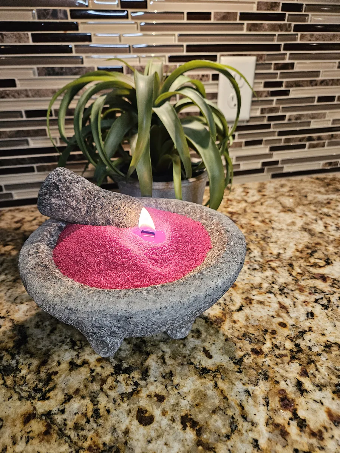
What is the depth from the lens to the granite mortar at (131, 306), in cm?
29.8
